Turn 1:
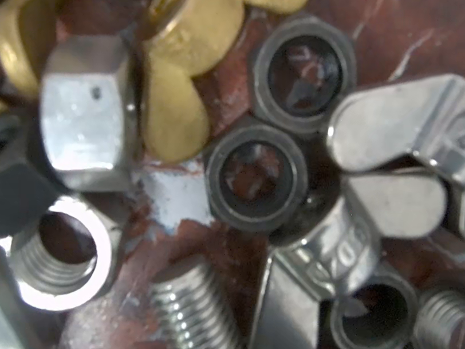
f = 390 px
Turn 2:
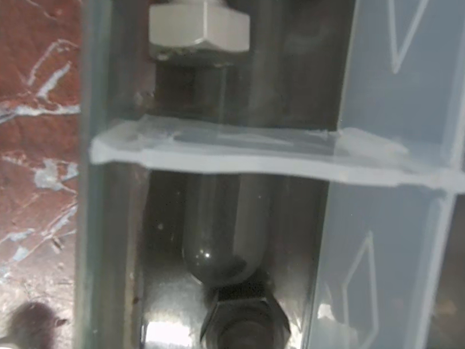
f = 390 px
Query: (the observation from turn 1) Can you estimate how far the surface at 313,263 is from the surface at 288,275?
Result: 0.6 centimeters
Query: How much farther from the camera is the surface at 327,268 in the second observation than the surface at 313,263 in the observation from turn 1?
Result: 4.7 centimeters
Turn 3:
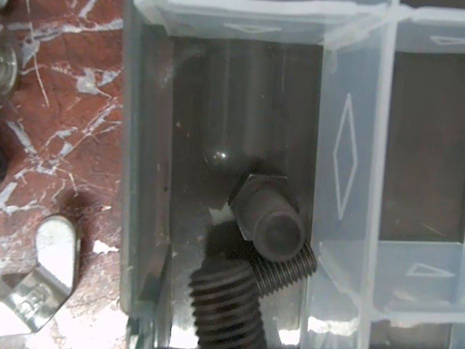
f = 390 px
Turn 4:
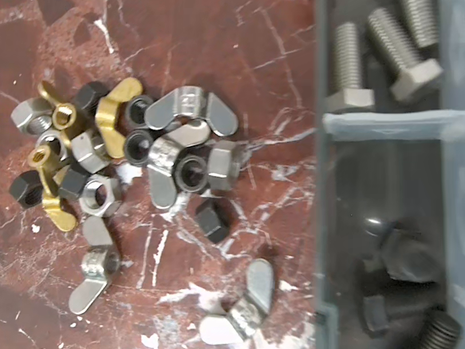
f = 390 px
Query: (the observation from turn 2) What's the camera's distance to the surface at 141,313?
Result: 13.0 centimeters
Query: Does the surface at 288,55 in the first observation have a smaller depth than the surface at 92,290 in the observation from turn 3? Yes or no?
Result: yes
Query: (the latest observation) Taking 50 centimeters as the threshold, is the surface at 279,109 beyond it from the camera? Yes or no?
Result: no
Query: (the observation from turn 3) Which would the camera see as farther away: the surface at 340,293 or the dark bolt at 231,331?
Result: the surface at 340,293
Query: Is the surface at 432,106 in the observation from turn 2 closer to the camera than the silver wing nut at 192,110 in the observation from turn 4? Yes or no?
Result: yes
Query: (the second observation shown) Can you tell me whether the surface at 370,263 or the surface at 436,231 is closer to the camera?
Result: the surface at 436,231
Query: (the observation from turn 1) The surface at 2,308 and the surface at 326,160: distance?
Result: 6.9 centimeters
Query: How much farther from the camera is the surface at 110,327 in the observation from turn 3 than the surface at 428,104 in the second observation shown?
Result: 8.9 centimeters
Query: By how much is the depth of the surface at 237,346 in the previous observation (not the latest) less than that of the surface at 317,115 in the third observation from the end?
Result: 3.4 centimeters
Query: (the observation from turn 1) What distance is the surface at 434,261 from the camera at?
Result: 9.6 centimeters
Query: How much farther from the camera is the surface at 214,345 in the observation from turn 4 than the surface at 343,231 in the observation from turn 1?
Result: 15.5 centimeters
